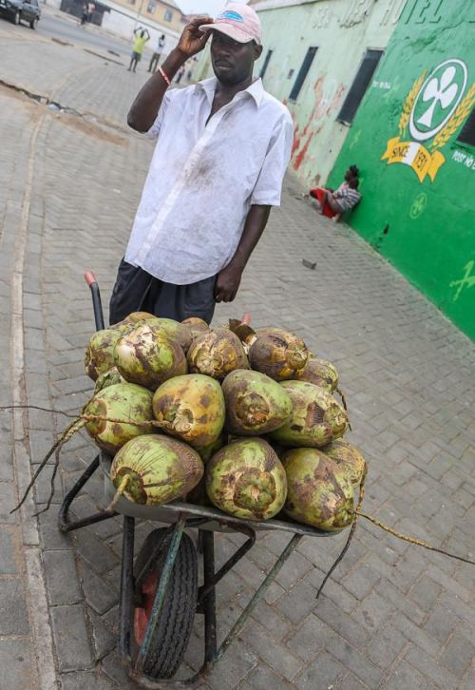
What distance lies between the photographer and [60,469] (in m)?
2.86

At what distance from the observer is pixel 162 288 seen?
3.00 m

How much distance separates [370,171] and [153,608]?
1039cm

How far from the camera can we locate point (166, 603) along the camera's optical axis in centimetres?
183

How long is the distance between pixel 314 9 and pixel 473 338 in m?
13.4

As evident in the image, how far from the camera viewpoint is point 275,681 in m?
2.24

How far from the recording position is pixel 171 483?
154 cm

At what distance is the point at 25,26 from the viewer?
77.4ft

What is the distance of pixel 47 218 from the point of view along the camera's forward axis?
19.1 feet

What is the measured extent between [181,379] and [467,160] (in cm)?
792

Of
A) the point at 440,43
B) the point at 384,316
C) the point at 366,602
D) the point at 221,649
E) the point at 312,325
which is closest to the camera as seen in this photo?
the point at 221,649

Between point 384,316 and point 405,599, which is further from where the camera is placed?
point 384,316

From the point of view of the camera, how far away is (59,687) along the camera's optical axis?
6.31 feet

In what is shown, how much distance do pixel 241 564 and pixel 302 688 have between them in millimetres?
670

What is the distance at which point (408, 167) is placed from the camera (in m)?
9.30

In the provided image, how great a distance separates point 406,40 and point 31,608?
37.9 feet

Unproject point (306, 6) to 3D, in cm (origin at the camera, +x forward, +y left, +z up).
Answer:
(1641, -228, 1119)

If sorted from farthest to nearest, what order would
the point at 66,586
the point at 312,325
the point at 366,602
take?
1. the point at 312,325
2. the point at 366,602
3. the point at 66,586

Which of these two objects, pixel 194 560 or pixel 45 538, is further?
pixel 45 538

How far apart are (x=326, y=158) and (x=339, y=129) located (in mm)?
739

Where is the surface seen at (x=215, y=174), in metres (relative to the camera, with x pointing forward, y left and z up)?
(2.63, 0.12, 0.91)

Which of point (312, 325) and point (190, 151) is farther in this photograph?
point (312, 325)

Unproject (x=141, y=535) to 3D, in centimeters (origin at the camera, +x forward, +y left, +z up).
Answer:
(272, 53, -104)
